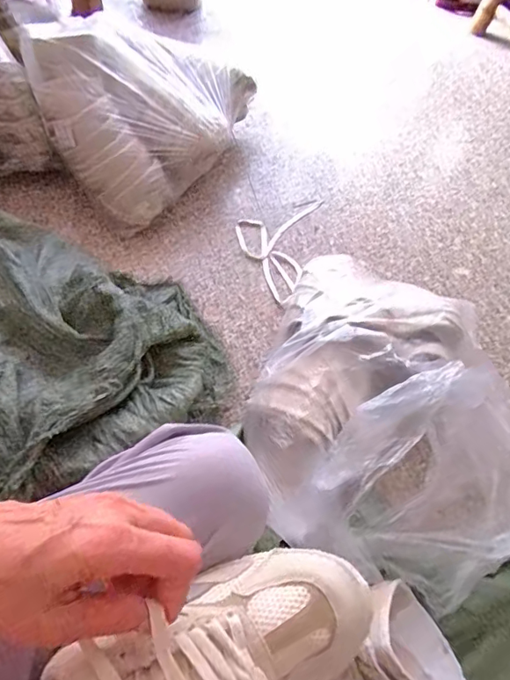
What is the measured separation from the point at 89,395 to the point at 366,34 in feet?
5.108

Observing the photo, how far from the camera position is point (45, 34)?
3.216ft

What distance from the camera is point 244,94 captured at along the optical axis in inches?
46.85

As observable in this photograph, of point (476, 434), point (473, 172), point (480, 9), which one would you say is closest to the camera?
point (476, 434)

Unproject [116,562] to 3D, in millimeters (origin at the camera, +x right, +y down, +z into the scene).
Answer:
(-69, 111, 247)

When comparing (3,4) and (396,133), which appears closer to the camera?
(3,4)

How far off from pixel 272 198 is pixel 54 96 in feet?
1.633

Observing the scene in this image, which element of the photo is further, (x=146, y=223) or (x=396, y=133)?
(x=396, y=133)

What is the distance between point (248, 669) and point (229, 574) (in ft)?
0.208

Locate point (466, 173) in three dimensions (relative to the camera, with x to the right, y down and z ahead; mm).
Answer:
(550, -433, 1285)

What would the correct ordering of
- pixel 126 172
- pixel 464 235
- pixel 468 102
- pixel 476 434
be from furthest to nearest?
pixel 468 102, pixel 464 235, pixel 126 172, pixel 476 434

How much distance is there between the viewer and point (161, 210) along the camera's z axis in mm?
1040

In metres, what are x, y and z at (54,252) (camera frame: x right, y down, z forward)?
(-0.387, -0.169, 0.953)

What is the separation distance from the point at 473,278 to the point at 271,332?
47.9 cm

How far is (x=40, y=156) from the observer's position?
3.446 feet

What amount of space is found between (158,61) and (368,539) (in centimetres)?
102.1

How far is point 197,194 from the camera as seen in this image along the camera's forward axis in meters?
1.140

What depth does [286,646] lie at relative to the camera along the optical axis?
1.018ft

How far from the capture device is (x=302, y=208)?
3.807ft

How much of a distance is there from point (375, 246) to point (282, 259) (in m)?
0.221

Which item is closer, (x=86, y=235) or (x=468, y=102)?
(x=86, y=235)

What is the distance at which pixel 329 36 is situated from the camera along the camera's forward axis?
1.643m

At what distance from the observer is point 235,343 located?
953 millimetres
